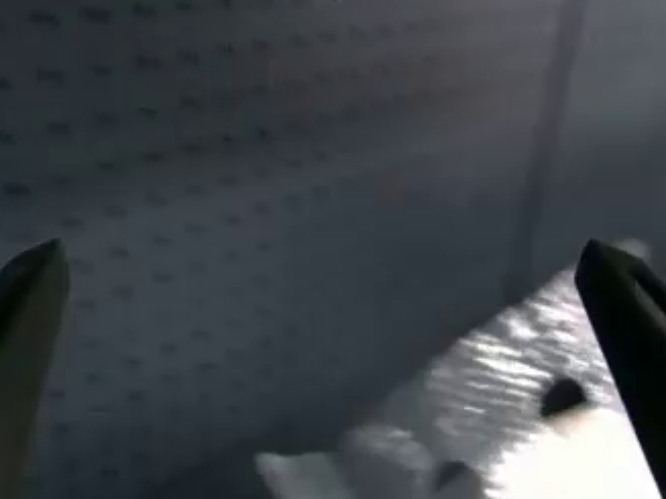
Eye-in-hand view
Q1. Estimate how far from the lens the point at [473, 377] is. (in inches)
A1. The camera is 8.5 in from the point at [473, 377].

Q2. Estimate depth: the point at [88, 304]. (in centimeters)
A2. Looks like 35.8 cm.

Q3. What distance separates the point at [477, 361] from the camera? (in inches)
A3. Maybe 8.7 in.

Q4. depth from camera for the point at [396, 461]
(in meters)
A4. Maybe 0.202 m.

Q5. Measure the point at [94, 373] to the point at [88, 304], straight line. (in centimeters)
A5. Just about 4.4 cm.

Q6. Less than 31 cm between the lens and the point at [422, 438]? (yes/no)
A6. Yes.

